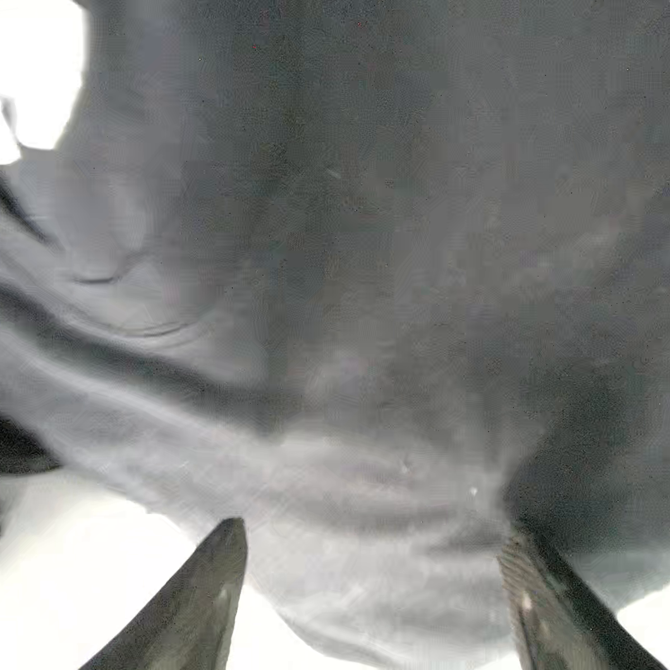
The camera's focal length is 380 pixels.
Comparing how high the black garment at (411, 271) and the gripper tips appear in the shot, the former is higher.
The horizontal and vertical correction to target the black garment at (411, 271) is 0.010 metres right and 0.058 metres up.
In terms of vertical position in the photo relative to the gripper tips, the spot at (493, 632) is further down.
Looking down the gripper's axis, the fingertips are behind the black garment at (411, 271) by 0.025 metres.
